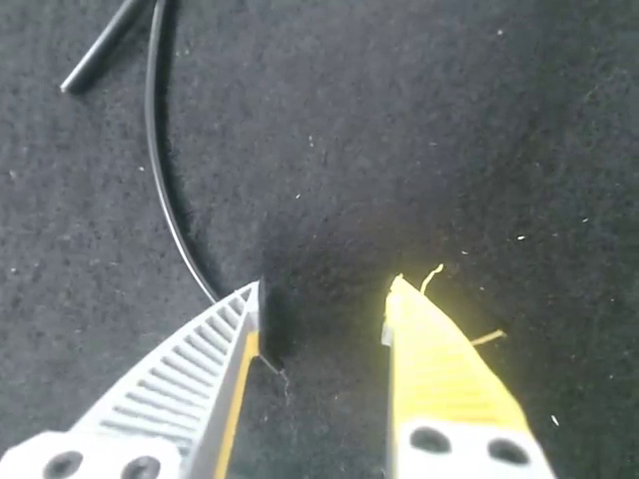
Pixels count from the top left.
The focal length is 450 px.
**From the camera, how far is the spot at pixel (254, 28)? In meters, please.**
The depth of the spot at pixel (254, 28) is 0.122 m.

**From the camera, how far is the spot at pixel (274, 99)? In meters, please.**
The depth of the spot at pixel (274, 99) is 0.124 m.

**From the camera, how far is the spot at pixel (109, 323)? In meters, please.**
The depth of the spot at pixel (109, 323) is 0.130 m.

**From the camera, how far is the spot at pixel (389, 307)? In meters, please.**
The depth of the spot at pixel (389, 307) is 0.114 m.

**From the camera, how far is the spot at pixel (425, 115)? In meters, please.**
The depth of the spot at pixel (425, 115) is 0.127 m.

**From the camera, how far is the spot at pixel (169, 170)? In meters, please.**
The depth of the spot at pixel (169, 170) is 0.125 m.

